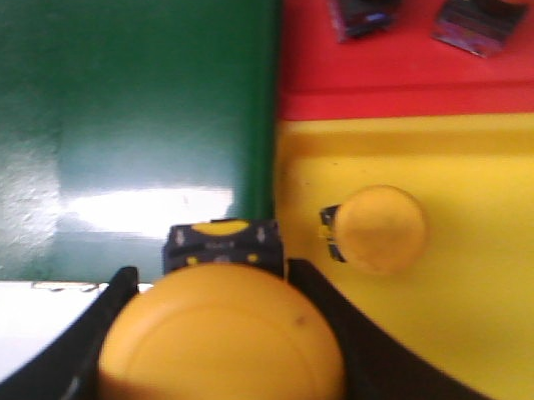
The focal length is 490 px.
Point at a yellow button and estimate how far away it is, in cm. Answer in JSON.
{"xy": [381, 221], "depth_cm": 20.7}
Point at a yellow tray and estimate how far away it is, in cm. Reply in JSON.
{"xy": [459, 309], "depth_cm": 26.9}
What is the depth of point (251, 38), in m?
0.232
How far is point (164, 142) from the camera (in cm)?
23.1
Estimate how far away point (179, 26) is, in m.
0.237
